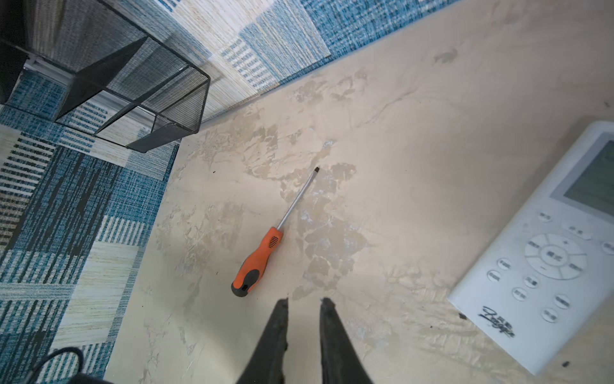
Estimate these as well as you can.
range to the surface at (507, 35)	0.210 meters
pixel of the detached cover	no detached cover visible
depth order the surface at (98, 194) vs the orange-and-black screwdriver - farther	the surface at (98, 194)
